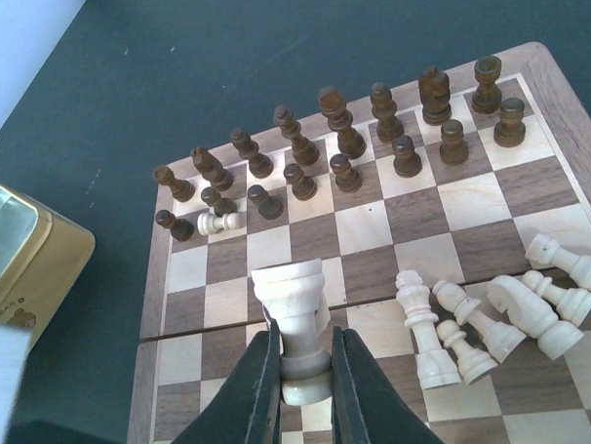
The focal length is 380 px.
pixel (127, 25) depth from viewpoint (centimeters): 52.0
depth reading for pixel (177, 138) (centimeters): 36.7
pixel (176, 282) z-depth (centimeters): 26.0
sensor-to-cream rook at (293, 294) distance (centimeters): 8.4
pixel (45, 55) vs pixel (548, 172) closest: pixel (548, 172)
